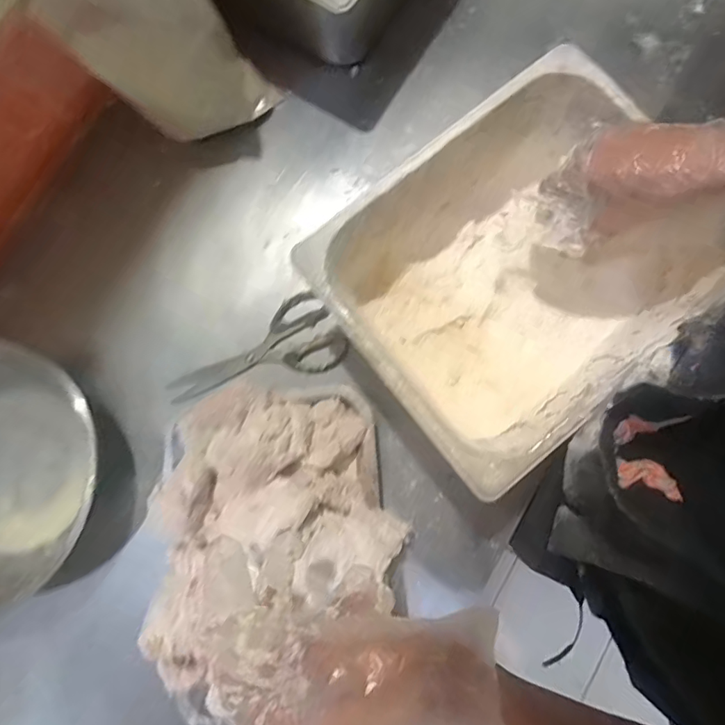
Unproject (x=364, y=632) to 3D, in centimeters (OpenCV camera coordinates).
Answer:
(0.3, 14.0, 26.7)

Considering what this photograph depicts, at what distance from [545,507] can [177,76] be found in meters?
0.572

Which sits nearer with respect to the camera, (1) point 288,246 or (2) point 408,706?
(2) point 408,706

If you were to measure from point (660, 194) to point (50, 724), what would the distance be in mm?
742

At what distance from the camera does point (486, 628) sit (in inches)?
11.50

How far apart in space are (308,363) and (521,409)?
23.5 cm

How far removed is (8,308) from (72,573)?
0.984 ft

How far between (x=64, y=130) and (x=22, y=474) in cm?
37.3

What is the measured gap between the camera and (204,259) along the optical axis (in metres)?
0.616

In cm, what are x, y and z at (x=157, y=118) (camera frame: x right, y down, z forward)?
(-22.7, -27.4, 54.5)

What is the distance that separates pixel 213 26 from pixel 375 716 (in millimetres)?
551

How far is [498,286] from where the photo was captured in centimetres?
52.4

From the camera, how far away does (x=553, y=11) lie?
0.576 m

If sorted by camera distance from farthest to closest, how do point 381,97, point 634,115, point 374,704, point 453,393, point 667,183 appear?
point 381,97
point 453,393
point 634,115
point 667,183
point 374,704

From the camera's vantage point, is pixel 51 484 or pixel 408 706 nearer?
pixel 408 706

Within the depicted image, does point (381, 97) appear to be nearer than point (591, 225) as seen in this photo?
No

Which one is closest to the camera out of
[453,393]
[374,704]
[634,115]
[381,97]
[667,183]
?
[374,704]

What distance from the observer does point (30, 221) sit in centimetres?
58.3

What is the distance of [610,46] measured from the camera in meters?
0.557

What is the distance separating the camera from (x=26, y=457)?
1.849ft

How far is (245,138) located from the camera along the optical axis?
0.582 m

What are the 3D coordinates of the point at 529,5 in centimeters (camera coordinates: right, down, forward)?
(22.0, -47.0, 58.4)

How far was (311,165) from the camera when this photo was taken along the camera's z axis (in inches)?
22.71
